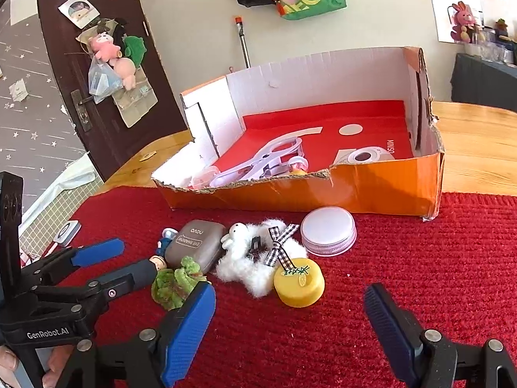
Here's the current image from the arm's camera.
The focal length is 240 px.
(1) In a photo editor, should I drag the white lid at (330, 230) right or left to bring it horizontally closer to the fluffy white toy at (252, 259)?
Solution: left
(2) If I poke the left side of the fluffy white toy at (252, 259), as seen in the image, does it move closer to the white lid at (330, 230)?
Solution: yes
